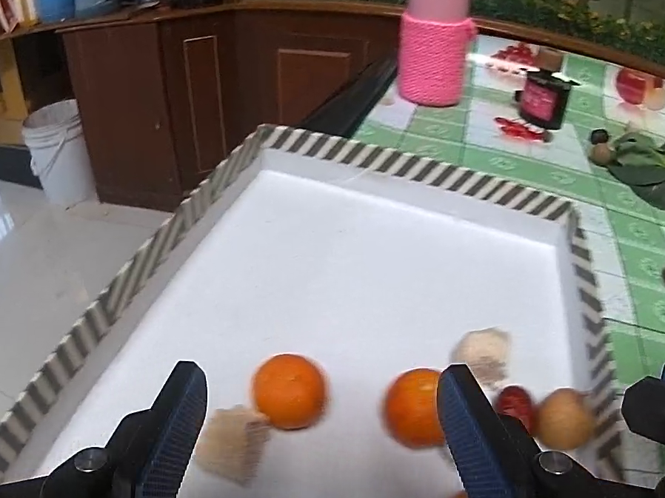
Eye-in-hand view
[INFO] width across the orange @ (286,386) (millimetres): 29
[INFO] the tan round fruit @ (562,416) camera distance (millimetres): 166
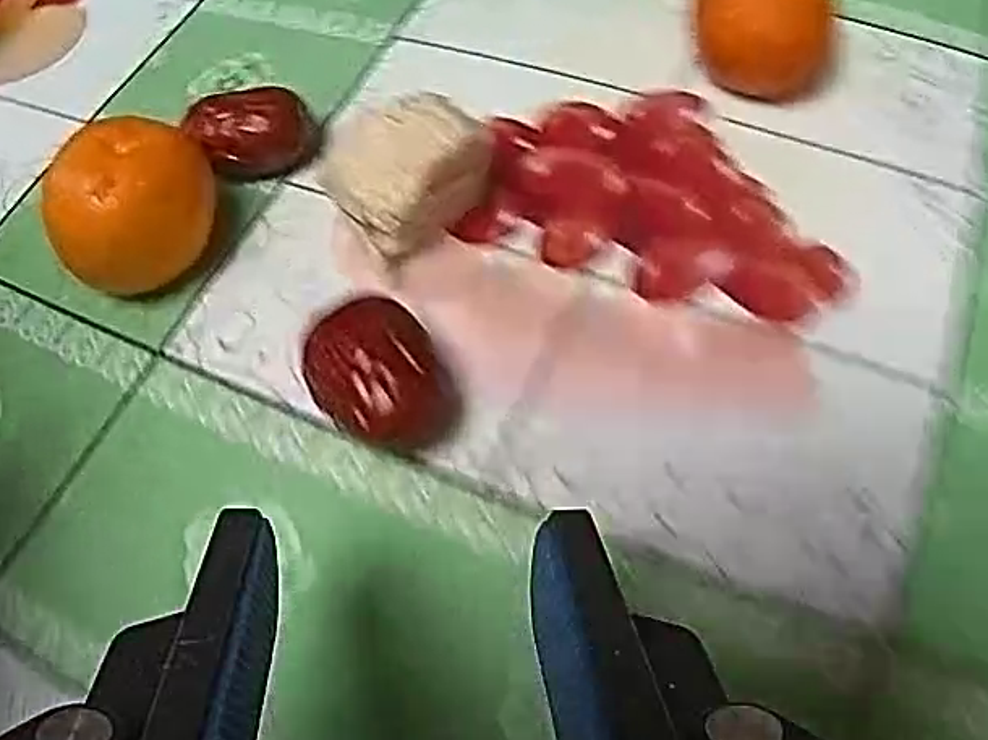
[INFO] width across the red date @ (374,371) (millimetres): 21
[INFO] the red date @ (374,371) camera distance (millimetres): 157
